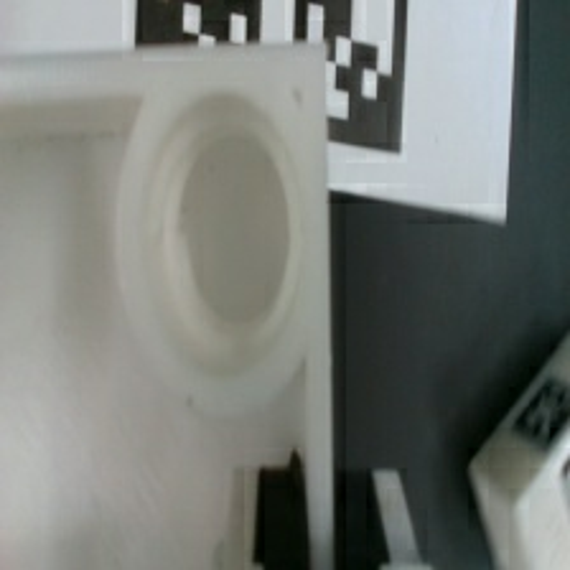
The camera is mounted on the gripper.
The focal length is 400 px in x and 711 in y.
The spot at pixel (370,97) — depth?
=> Approximately 16.8 cm
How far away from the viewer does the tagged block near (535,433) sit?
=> Approximately 16.5 cm
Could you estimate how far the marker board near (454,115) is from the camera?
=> Approximately 17.2 cm
